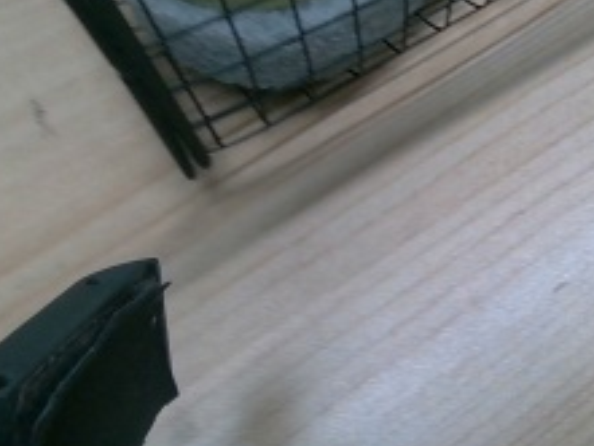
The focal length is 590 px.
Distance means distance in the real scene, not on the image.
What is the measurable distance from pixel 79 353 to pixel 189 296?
0.071 m

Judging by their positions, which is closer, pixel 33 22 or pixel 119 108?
pixel 119 108

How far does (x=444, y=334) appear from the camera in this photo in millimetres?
123

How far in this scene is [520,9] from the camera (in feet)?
0.527

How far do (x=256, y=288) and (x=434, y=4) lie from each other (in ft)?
0.316

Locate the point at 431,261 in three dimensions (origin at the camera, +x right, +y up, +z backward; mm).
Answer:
(31, -9, -132)

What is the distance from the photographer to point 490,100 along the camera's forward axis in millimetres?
149

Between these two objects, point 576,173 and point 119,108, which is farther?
point 119,108

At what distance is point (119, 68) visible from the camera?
4.66 inches

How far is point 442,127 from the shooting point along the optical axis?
148 millimetres

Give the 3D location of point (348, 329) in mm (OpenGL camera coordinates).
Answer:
(12, -24, -129)

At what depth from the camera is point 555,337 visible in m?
0.118

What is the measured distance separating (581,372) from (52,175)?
0.462 ft

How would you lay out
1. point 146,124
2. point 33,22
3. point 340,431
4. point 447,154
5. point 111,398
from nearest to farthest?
point 111,398
point 340,431
point 447,154
point 146,124
point 33,22

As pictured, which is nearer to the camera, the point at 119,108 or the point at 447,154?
the point at 447,154

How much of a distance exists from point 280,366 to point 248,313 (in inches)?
0.59

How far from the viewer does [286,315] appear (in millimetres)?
133

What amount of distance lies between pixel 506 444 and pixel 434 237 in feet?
0.158

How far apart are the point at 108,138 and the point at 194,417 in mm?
82

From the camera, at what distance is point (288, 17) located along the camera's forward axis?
14.0 centimetres

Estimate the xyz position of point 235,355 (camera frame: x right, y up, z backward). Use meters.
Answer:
(-0.013, -0.030, -0.131)

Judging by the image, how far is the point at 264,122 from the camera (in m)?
0.156

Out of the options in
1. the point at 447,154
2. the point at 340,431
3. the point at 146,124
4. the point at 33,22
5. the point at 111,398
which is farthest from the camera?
the point at 33,22
